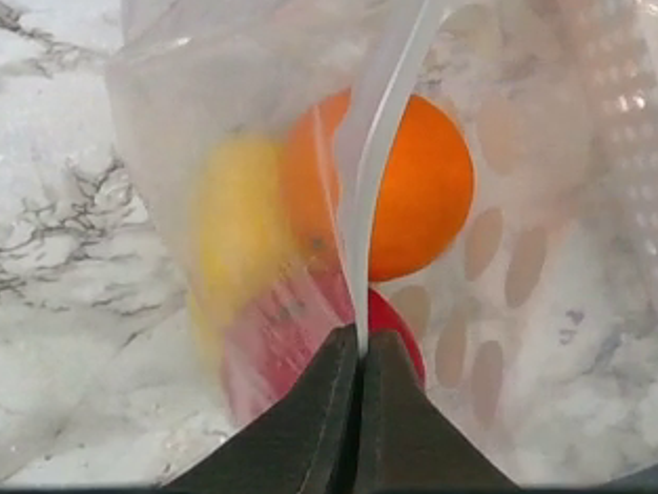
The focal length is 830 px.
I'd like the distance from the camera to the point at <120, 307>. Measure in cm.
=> 38.7 cm
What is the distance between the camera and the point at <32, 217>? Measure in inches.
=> 14.9 in
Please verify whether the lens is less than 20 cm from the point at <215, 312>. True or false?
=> false
